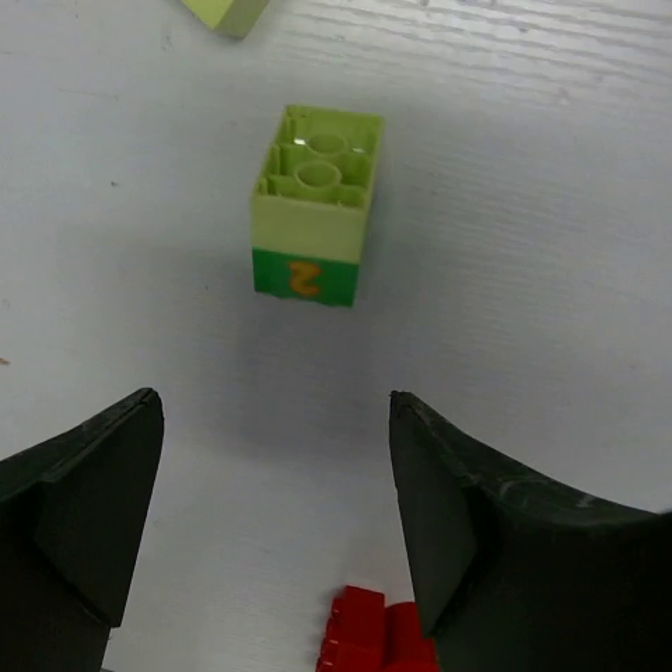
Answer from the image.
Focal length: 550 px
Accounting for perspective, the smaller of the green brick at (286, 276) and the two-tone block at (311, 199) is the green brick.
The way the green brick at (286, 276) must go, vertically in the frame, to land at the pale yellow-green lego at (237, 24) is up.
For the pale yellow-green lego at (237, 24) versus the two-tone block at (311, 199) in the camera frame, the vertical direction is up.
